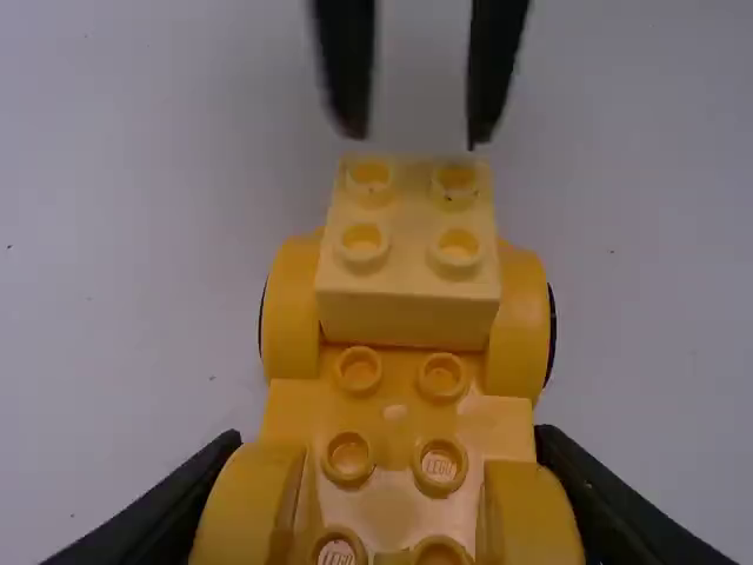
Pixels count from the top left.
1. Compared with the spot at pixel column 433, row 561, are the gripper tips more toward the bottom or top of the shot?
The gripper tips are nearer the top of the shot than the spot at pixel column 433, row 561.
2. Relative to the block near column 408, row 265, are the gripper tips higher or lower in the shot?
The gripper tips are lower in the shot.
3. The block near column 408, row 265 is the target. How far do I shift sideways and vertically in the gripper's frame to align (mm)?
Move 3mm to the right and 40mm up.
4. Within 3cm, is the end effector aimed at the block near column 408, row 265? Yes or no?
No.
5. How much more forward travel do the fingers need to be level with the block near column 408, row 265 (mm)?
The block near column 408, row 265: 5mm.
